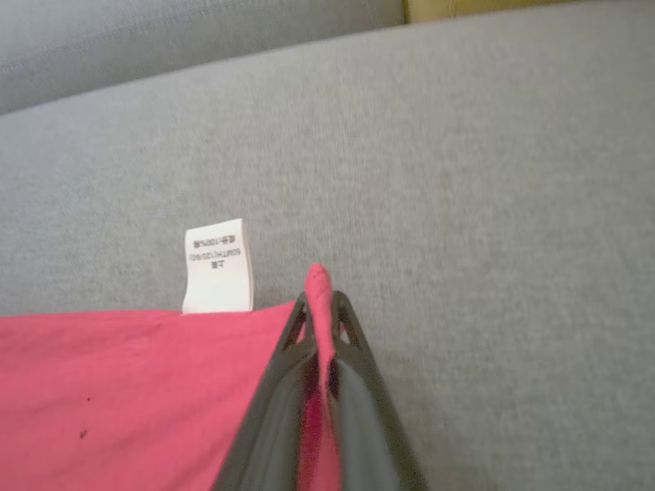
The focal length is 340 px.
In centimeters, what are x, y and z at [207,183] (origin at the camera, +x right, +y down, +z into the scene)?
(-6.2, -3.2, 17.7)

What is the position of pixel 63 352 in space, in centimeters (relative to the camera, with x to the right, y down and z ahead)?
(-11.9, 4.8, 14.3)

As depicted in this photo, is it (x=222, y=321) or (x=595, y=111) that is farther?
(x=595, y=111)

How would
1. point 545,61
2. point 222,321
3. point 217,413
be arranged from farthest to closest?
point 545,61 → point 222,321 → point 217,413

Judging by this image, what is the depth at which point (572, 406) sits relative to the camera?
11.0 cm

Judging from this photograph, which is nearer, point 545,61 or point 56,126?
point 545,61

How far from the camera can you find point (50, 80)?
0.382m

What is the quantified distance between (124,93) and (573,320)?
29.0 cm

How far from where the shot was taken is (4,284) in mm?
167

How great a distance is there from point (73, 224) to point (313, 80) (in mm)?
158

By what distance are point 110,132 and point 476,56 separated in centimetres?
22.5

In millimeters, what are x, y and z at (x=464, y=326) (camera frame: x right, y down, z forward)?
(52, 31, 126)

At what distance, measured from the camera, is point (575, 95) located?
0.568ft

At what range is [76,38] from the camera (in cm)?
35.9

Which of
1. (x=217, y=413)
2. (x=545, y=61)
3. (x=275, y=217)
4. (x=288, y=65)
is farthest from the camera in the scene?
(x=288, y=65)

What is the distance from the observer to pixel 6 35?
0.377 metres

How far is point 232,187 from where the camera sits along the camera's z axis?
173 mm

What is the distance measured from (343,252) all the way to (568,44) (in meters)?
0.179

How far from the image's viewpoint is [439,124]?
17.5 cm

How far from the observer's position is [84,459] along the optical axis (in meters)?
0.118

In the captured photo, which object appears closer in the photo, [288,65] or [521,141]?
[521,141]

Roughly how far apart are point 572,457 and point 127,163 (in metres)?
0.245

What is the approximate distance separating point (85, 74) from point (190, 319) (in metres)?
0.389
